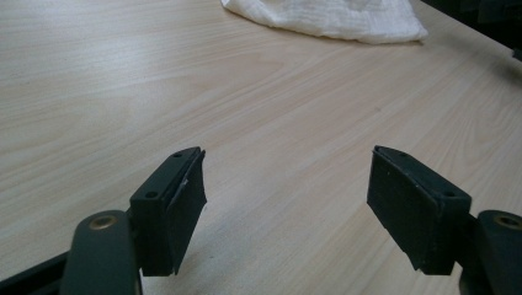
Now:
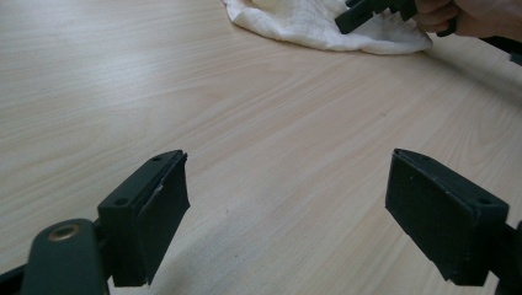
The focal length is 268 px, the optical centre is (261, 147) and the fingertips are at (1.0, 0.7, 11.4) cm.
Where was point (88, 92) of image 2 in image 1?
[64, 79]
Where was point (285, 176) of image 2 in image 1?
[270, 172]
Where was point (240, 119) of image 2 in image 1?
[226, 111]
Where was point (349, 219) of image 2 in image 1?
[335, 219]
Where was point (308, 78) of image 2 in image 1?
[301, 68]
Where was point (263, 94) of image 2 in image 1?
[252, 85]
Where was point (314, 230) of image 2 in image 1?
[299, 229]
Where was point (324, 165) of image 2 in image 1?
[312, 161]
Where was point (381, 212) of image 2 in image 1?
[369, 212]
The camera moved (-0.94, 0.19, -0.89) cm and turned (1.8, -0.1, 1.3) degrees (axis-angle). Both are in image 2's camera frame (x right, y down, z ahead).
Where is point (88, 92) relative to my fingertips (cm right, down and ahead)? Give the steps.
Match in image 1: (64, 79)
Lens distortion: small
With the camera's turn undone = (64, 79) rotated by (-1.8, 0.1, -1.3) degrees = (65, 92)
Parallax in x = 65 - 88 = -23 px
Pixels from centre = 65 - 261 = -196 px
Depth = (focal length × move right - pixels from centre × move ahead) / parallax = (268 × (-0.94) - (-196) × (-0.89)) / (-23) = (-251.92 - 174.44) / (-23) = -426.36 / (-23) = 18.5 cm
Right of the camera ≈ -12.1 cm
Down from the camera ≈ -3.8 cm
Offset = (right, down, depth) - fingertips = (-12.1, -3.8, 18.5) - (1.0, 0.7, 11.4) = (-13.1, -4.5, 7.1) cm
If I closed now, would that point be between the fingertips? no
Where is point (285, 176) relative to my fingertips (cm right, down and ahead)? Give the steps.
Match in image 1: (270, 172)
Lens distortion: small
With the camera's turn undone = (270, 172) rotated by (-1.8, 0.1, -1.3) degrees = (271, 180)
Parallax in x = 271 - 285 = -14 px
Pixels from centre = 271 - 261 = 10 px
Depth = (focal length × move right - pixels from centre × move ahead) / parallax = (268 × (-0.94) - 10 × (-0.89)) / (-14) = (-251.92 - (-8.9)) / (-14) = -243.02 / (-14) = 17.4 cm
Right of the camera = (x - centre x) × depth / focal length = (285 - 261) × 17.4 / 268 = 1.6 cm
Down from the camera = (y - centre y) × depth / focal length = (176 - 147) × 17.4 / 268 = 1.9 cm
Offset = (right, down, depth) - fingertips = (1.6, 1.9, 17.4) - (1.0, 0.7, 11.4) = (0.6, 1.2, 6.0) cm
If I closed now, would that point be between the fingertips? no
